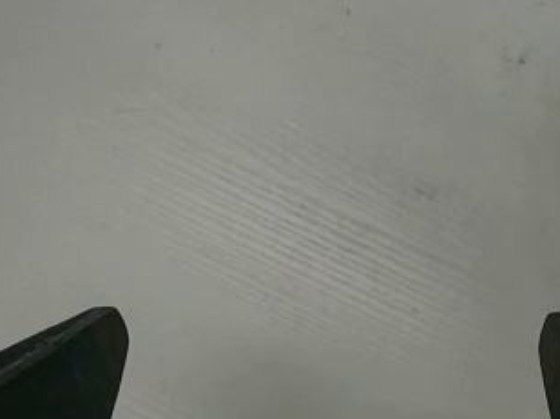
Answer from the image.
[request] Depth reading at the surface at (365, 224)?
A: 169 millimetres B: 357 millimetres
[reply] B
[request] What's farther from the viewpoint: the surface at (84, 410) or the surface at (341, 409)?
A: the surface at (84, 410) B: the surface at (341, 409)
[reply] B
[request] Depth reading at the surface at (216, 17)?
A: 652 millimetres B: 374 millimetres
[reply] B
[request] Quick sanity check: the surface at (35, 253) more than 600 millimetres out from the camera?
A: No B: Yes
[reply] A
[request] Depth reading at the surface at (80, 292)?
A: 353 millimetres B: 215 millimetres
[reply] A
[request] Please give distance of the surface at (84, 410) from the surface at (365, 224).
A: 240 millimetres B: 442 millimetres
[reply] A
[request] Tell me how far into the scene the surface at (278, 287) sits, measured from the camera.
A: 679 millimetres B: 183 millimetres C: 353 millimetres
[reply] C
